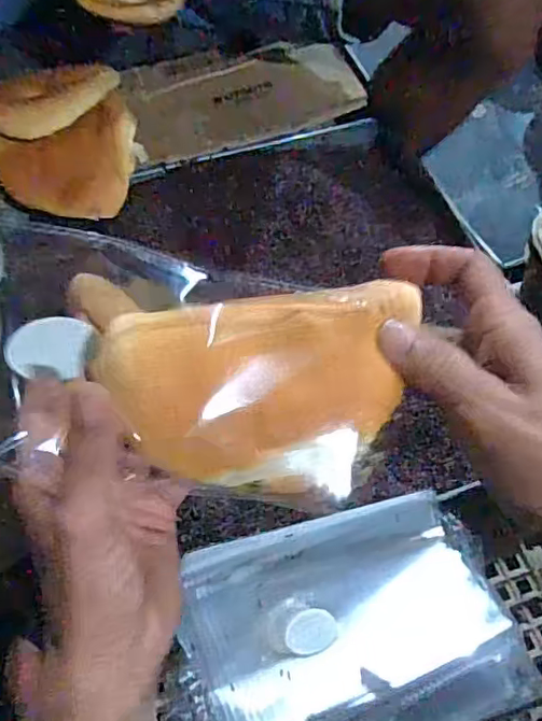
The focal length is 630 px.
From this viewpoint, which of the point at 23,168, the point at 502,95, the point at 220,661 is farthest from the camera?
the point at 502,95

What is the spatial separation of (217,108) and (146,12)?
0.587 ft

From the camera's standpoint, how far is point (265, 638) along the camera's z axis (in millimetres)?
456

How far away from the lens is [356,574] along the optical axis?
478mm

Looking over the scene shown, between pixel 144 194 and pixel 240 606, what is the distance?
427mm

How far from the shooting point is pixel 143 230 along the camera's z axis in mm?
653

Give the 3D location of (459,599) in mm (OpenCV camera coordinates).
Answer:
(147, 188, 473)

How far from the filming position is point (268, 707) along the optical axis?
1.395ft

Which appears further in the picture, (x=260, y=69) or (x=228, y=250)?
(x=260, y=69)

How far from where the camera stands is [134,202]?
667 millimetres

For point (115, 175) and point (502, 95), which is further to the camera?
point (502, 95)

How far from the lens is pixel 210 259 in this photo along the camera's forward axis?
650mm

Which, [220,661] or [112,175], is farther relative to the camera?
[112,175]

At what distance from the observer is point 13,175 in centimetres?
62.9

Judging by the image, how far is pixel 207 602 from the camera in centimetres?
46.4

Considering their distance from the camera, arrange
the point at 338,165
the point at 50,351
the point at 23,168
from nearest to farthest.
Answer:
the point at 50,351
the point at 23,168
the point at 338,165

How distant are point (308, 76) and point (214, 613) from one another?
606 mm

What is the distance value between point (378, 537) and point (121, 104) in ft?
1.634

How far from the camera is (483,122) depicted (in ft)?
3.788

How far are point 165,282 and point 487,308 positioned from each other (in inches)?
15.90

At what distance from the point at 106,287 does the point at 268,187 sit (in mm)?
219

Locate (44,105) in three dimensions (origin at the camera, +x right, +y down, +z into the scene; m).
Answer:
(-0.219, -0.242, 0.642)

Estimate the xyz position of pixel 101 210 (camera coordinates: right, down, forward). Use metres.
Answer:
(-0.167, -0.144, 0.642)
